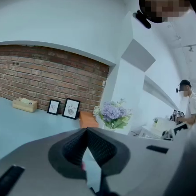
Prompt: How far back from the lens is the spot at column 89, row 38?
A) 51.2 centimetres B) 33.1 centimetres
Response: A

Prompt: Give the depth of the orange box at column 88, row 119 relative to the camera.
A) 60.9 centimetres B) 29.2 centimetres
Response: A

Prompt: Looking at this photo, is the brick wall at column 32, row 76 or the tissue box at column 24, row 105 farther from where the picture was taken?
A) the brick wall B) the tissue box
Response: A

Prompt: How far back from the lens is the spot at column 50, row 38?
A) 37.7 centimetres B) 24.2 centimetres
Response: A

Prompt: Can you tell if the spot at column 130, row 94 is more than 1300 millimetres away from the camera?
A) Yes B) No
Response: B

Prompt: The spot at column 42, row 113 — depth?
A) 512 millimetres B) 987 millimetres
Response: A

